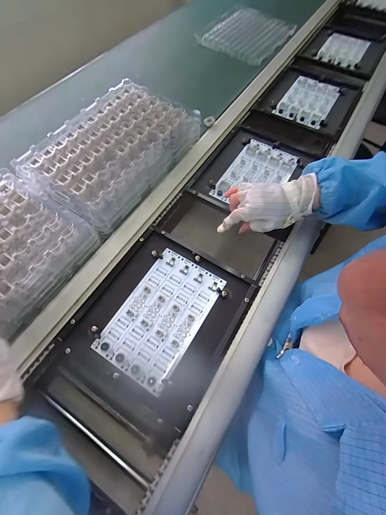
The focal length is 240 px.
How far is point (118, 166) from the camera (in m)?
0.479
